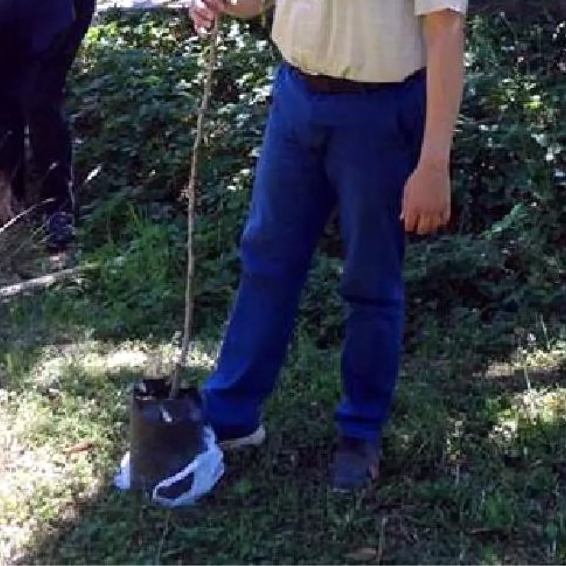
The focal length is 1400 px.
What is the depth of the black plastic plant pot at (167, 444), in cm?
326.6
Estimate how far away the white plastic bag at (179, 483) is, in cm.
328.3
